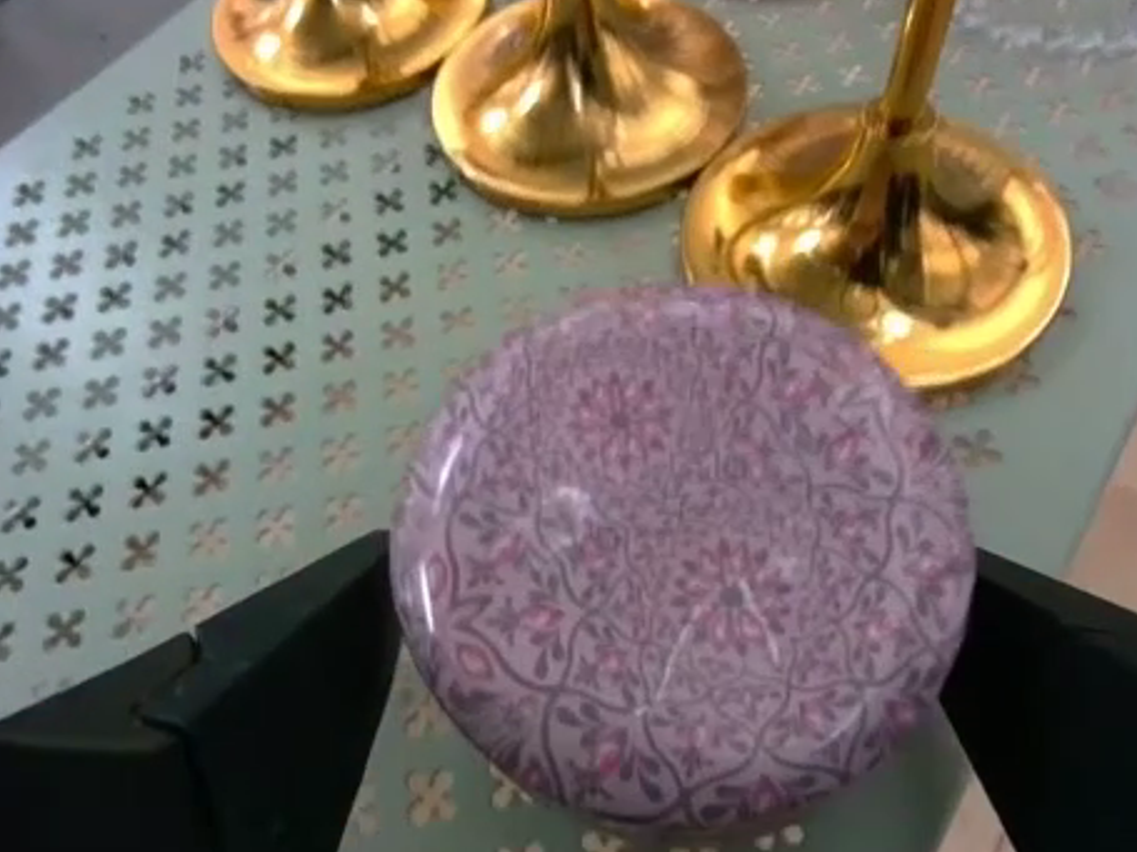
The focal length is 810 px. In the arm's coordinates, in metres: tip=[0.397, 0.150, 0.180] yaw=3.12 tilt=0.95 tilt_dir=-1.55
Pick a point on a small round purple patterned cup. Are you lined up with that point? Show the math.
Small round purple patterned cup: at (683, 543)
Going straight down, the gripper lands at: (661, 565)
Error right in the image ≈ 0.001 m
Error up in the image ≈ -0.012 m, ignoring height (the point only appears above the landing spot because of the viewpoint)
Image right, in the arm's axes = (cos(yaw), sin(yaw)) = (cos(3.12), sin(3.12)) = (-1.000, 0.022)
Image up, in the arm's axes = (-sin(yaw), cos(yaw)) = (-0.022, -1.000)
Move = error right × image right + error up × image up = 0.001 × (-1.000, 0.022) + (-0.012) × (-0.022, -1.000) = (-0.001, 0.012) m
Target = tip + move = (0.397, 0.150) + (-0.001, 0.012) = (0.396, 0.162) m
Distance to move = √((-0.001)² + 0.012²) = 0.012 m
Lined up (within 0.02 m)? 0.012 < 0.02, so yes
